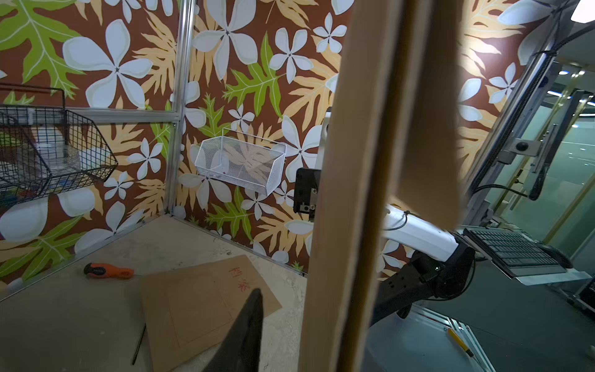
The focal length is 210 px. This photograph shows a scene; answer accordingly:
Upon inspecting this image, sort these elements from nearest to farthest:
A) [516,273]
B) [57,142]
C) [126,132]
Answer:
[57,142] → [516,273] → [126,132]

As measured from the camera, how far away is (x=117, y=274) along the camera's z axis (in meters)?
0.572

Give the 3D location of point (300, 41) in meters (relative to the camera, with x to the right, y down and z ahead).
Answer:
(0.016, -0.409, 0.642)

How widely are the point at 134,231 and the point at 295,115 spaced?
694 millimetres

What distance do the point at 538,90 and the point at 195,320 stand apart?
105.5 centimetres

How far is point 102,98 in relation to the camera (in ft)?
1.827

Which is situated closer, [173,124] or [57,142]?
[57,142]

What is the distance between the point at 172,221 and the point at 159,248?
159 millimetres

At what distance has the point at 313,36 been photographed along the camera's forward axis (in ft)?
2.064

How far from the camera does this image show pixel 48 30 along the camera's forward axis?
16.54 inches

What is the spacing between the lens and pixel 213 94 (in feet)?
2.507

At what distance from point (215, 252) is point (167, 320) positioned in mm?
278

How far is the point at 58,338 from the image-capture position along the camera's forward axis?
429mm

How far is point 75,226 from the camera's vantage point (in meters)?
0.602

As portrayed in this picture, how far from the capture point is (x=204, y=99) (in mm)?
781

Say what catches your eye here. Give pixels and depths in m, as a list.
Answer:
- orange screwdriver [109, 270]: 0.564 m

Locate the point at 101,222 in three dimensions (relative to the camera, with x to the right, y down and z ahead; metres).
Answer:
(-0.627, 0.122, 0.674)

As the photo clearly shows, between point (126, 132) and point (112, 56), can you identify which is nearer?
point (112, 56)
